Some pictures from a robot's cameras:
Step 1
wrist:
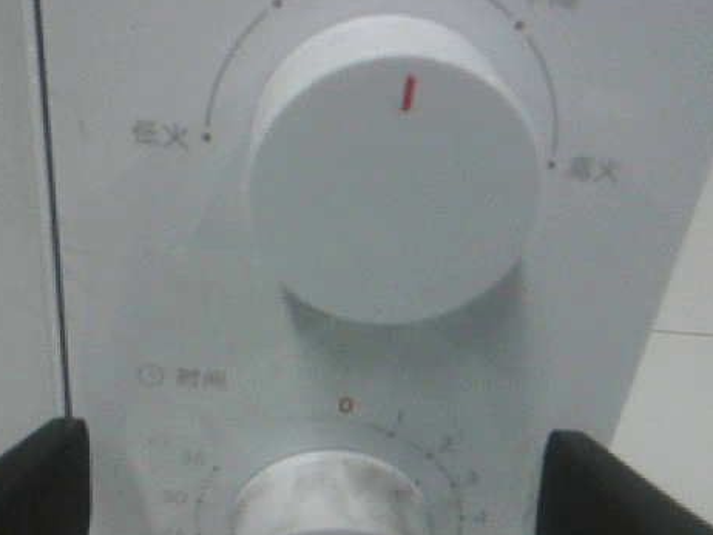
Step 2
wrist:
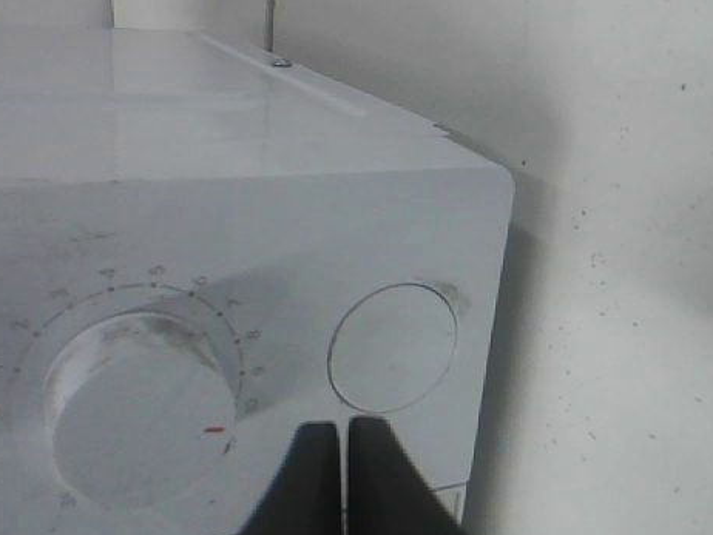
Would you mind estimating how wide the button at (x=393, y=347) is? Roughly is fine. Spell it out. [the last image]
Four centimetres.
